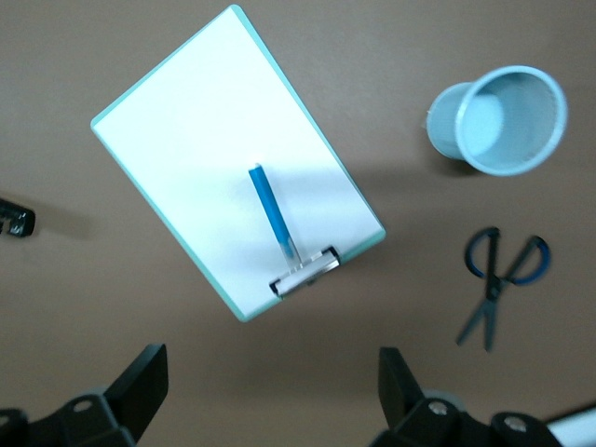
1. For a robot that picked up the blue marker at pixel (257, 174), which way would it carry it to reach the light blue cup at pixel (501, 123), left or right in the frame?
right
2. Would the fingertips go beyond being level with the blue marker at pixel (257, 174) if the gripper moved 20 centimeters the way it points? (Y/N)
N
